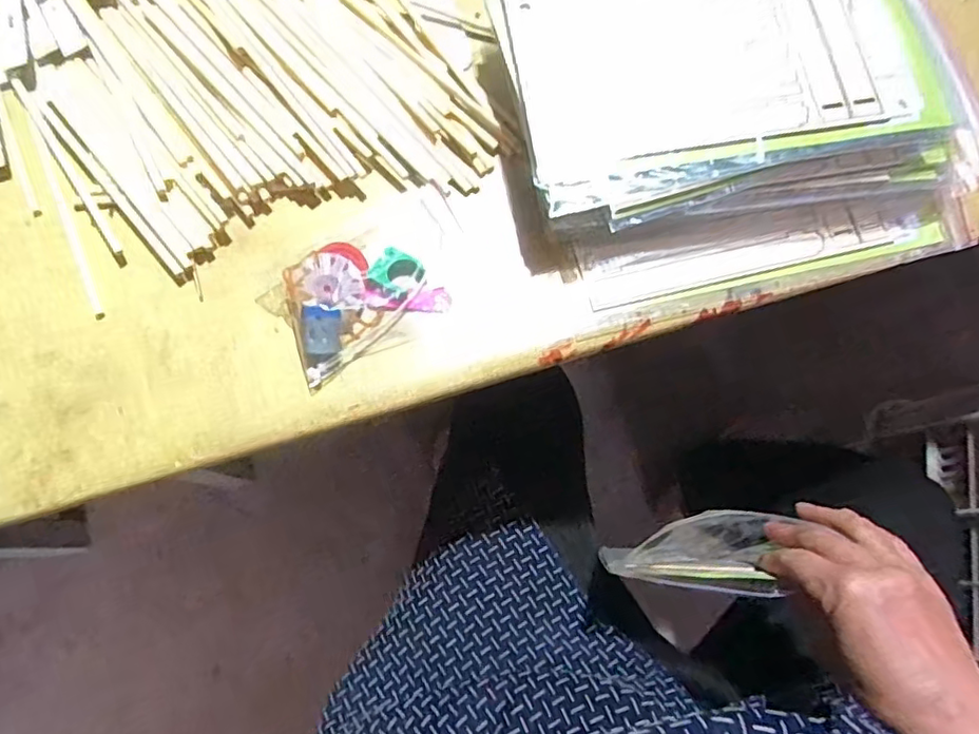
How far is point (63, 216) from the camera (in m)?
0.367
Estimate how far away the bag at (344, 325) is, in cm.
34.8
